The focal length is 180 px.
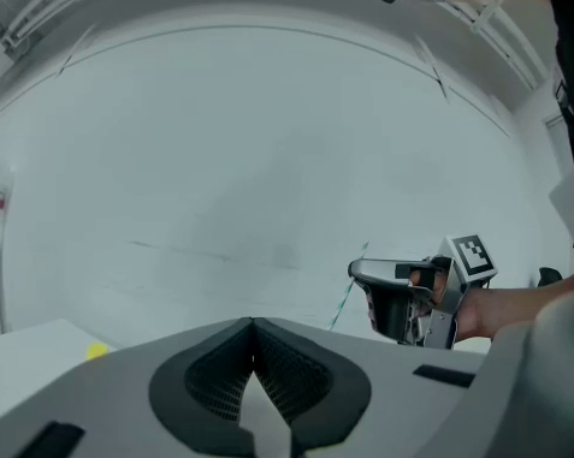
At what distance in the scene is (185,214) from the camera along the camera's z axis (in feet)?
1.524

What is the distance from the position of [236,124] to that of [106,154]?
50.6cm

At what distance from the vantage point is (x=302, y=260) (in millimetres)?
500

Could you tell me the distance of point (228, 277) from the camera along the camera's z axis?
0.463 metres

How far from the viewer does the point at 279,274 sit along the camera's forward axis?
1.593 feet

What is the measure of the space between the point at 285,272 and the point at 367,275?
284mm

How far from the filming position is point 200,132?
502 millimetres

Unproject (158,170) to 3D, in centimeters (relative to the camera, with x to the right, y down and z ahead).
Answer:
(-39.8, -19.2, 46.6)

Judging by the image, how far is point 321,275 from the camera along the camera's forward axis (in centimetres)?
50.3

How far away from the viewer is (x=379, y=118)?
615 millimetres

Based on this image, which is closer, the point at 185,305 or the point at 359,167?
the point at 185,305

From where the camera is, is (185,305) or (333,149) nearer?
(185,305)

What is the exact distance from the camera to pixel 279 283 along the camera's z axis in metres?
0.483

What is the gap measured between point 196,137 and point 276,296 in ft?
1.789

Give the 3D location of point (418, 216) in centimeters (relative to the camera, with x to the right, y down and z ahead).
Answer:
(45.2, -4.1, 58.2)

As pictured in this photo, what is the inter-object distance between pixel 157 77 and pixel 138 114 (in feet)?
0.696

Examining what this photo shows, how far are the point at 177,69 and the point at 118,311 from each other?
0.969 m

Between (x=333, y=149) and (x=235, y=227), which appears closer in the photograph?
(x=235, y=227)

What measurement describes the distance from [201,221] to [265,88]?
52.7 centimetres

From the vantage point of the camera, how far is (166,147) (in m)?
0.479

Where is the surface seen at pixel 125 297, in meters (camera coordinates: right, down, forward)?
(-0.484, 0.216, 0.399)
